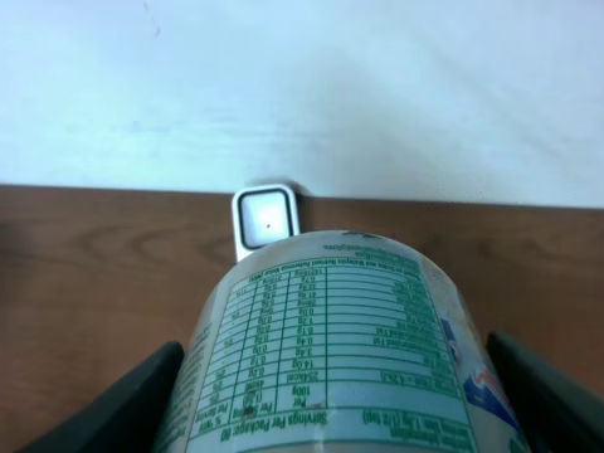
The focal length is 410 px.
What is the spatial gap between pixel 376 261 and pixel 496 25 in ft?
1.36

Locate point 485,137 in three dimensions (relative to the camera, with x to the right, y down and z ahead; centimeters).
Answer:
(24.4, -11.8, 52.5)

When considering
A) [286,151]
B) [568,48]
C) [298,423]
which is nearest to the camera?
[298,423]

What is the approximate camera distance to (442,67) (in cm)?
44.3

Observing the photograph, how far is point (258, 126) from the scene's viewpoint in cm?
55.3

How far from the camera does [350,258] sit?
8.5cm

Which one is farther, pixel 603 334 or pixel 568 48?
pixel 603 334

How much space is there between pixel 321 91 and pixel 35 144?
445 millimetres

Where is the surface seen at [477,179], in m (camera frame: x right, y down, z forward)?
(0.264, -0.071, 0.596)

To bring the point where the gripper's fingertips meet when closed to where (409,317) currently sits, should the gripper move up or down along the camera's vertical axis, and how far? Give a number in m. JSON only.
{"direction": "up", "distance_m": 0.018}

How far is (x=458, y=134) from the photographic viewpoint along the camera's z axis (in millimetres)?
524

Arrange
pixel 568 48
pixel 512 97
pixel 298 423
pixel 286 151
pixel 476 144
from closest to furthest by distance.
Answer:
pixel 298 423, pixel 568 48, pixel 512 97, pixel 476 144, pixel 286 151

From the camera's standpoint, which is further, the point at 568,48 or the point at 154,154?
the point at 154,154

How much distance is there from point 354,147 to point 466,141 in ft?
0.50

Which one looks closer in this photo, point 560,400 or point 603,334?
point 560,400

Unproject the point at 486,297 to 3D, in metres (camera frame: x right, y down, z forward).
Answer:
(0.269, 0.104, 0.576)

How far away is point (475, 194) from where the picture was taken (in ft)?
2.06

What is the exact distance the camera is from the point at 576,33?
0.39 meters

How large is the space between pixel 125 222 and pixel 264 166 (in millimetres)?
249

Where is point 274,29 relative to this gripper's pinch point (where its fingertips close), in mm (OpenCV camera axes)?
(-34, -241, 333)

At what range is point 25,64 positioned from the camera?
506 mm

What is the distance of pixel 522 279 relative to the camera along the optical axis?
1.923 feet

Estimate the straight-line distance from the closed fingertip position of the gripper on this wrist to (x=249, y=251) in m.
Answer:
0.47

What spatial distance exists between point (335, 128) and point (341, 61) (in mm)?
106

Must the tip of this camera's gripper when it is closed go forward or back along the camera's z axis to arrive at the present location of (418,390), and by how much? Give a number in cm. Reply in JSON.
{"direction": "back", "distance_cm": 3.2}

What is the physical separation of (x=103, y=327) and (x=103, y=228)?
168mm

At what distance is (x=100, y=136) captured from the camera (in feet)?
1.98
